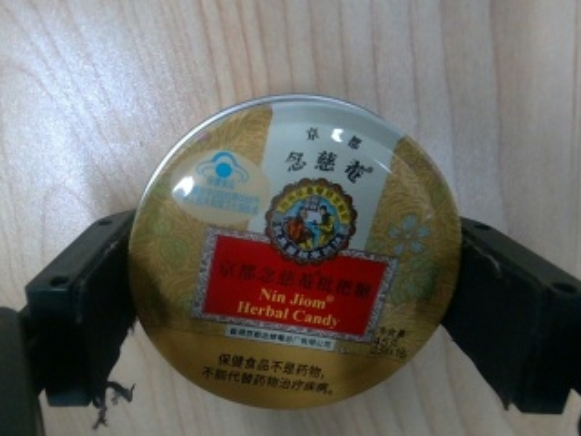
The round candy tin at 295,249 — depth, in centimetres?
7.1 cm
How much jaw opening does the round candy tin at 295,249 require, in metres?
0.061 m
